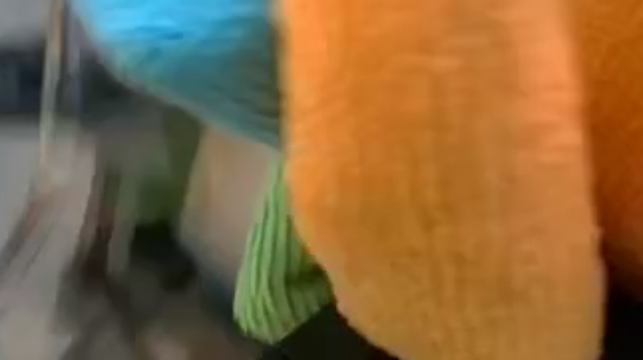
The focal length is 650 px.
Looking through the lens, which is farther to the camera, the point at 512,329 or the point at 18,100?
the point at 18,100

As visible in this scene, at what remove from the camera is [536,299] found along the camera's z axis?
0.072m

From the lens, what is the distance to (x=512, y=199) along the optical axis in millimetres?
70

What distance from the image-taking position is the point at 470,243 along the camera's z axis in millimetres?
72

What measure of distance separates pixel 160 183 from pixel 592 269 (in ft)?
0.450

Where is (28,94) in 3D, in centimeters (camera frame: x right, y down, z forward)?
(-7.4, -2.2, 18.0)

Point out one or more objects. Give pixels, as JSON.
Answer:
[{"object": "lime green towel", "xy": [273, 273]}]

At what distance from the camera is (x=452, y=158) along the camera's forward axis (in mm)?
70

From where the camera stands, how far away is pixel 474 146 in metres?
0.069

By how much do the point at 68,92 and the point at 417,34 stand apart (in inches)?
5.20

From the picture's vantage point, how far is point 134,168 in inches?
7.26

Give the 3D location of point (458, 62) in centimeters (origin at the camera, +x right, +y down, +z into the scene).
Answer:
(1.5, -1.2, 6.7)

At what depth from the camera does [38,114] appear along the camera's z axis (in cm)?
17.6

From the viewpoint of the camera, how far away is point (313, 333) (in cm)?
7.9

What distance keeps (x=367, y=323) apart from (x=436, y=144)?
24 mm

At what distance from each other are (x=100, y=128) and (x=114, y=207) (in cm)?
3.2
